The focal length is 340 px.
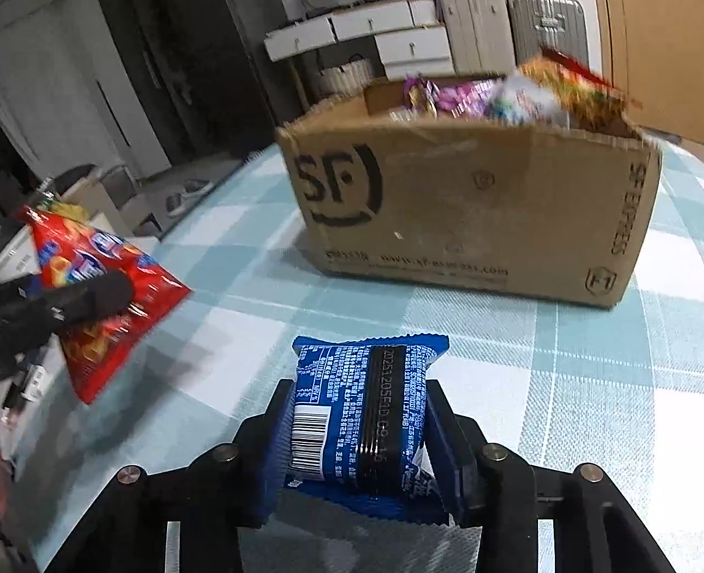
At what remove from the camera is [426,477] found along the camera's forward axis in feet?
0.287

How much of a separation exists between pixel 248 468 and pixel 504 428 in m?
0.112

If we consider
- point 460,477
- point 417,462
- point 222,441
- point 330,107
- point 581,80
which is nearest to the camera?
point 460,477

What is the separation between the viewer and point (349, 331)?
19.4 cm

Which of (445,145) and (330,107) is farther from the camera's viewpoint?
(330,107)

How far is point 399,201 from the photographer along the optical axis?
0.160 meters

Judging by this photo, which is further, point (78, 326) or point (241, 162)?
point (241, 162)

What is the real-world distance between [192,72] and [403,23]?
4.773 feet

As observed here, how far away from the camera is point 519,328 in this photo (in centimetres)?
16.4

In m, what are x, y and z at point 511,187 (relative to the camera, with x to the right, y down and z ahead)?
(0.069, -0.044, 0.130)

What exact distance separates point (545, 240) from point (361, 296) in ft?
0.381

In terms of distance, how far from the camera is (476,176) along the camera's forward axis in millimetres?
134

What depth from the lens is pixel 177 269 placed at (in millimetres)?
312

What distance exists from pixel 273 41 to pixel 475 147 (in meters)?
1.895

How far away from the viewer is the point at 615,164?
99 millimetres

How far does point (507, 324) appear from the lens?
0.552 feet

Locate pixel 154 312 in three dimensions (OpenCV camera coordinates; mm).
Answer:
(-93, 11, 138)

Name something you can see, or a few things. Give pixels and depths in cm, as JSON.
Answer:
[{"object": "blue packet", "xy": [364, 410], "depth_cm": 9.7}]
